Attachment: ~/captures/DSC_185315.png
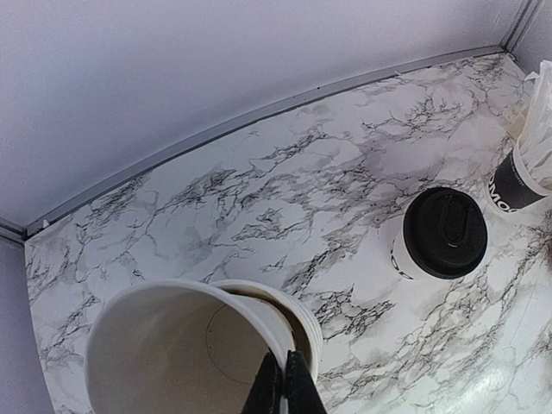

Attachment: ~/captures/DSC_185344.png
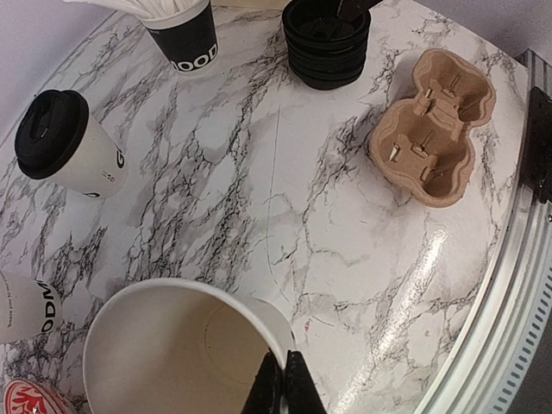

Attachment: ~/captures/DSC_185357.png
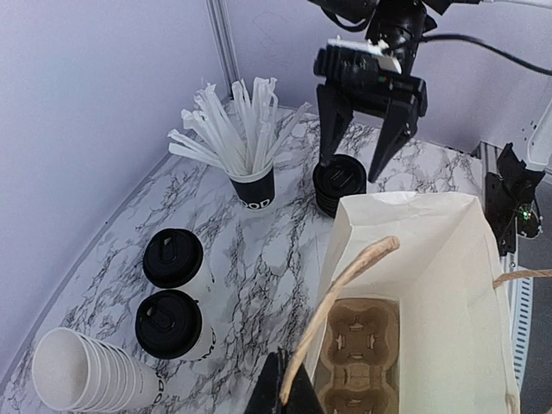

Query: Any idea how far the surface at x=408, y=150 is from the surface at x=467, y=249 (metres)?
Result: 0.459 m
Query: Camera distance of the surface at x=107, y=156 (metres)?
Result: 0.543 m
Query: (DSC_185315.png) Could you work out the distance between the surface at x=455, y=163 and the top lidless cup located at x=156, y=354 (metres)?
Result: 0.439 m
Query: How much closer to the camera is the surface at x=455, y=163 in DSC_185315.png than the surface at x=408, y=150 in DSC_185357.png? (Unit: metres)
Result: 0.217 m
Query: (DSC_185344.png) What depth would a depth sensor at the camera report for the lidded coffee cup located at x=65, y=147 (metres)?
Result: 0.189 m
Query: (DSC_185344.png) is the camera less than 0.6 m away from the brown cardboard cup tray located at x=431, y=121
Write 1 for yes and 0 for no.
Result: 1
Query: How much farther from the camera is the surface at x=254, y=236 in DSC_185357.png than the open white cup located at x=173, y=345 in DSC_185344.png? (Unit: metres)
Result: 0.364 m
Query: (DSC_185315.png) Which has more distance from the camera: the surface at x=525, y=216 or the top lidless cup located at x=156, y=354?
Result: The surface at x=525, y=216
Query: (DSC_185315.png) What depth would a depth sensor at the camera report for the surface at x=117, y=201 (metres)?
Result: 0.410 m
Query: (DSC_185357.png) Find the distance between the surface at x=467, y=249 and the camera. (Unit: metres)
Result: 0.195 m
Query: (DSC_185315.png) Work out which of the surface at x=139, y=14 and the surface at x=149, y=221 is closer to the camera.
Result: The surface at x=139, y=14
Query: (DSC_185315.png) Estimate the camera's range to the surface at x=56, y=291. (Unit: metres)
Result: 0.367 m
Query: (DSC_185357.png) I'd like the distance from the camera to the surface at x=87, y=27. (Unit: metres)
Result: 0.383 m
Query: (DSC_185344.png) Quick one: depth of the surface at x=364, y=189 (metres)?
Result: 0.285 m
